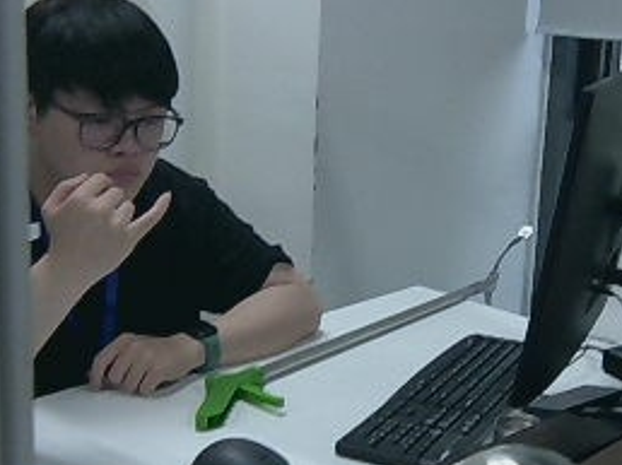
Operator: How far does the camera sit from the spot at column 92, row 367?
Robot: About 145.0 centimeters
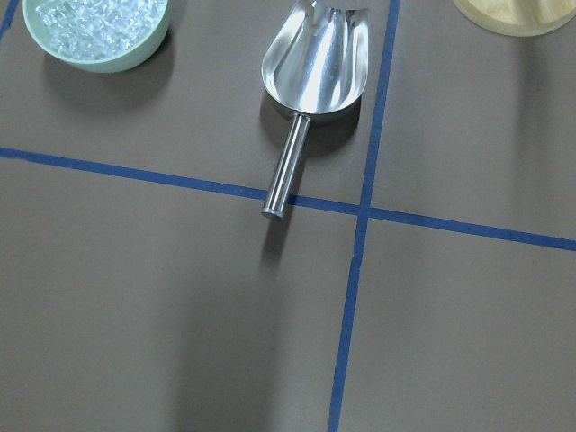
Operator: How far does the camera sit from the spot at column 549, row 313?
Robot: About 36.9 centimeters
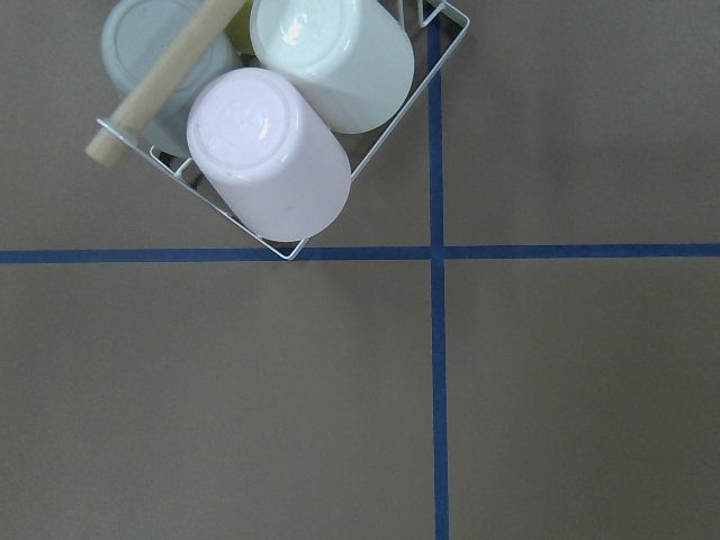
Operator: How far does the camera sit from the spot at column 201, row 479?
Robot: About 38.6 centimeters
